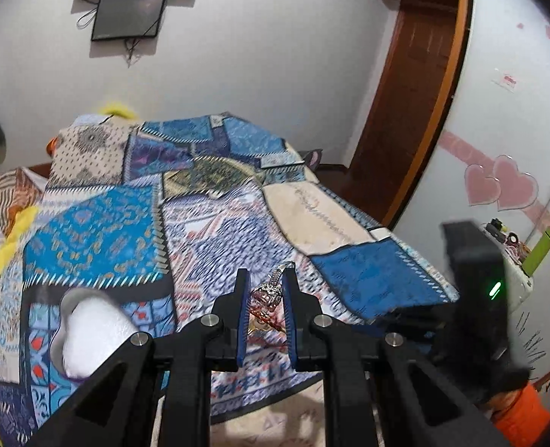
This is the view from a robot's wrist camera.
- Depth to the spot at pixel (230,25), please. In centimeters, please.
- 102.0 cm.
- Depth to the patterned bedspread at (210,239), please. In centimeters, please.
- 28.9 cm.
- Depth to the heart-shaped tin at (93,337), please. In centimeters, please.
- 14.6 cm.
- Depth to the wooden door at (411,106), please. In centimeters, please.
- 147.0 cm.
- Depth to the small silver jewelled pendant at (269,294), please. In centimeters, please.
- 12.8 cm.
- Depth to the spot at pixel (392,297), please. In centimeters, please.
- 24.3 cm.
